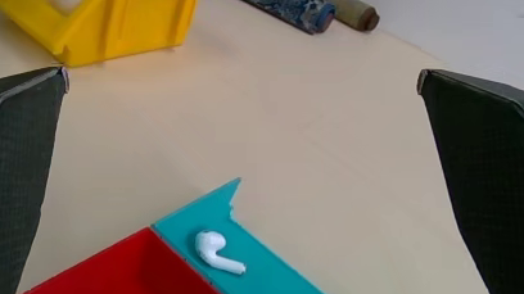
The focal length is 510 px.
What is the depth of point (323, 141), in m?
0.437
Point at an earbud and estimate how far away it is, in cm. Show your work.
Position in the image: (211, 242)
Edge pixels: (202, 232), (231, 273)
Size in pixels = sqrt((231 - 202)^2 + (273 - 232)^2) = 50 px
Physical size: about 2.7 cm
Depth = focal length * physical size / size in pixels = 510 * 2.7 / 50 = 27.5 cm
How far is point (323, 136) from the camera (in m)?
0.447
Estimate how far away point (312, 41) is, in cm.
67.7
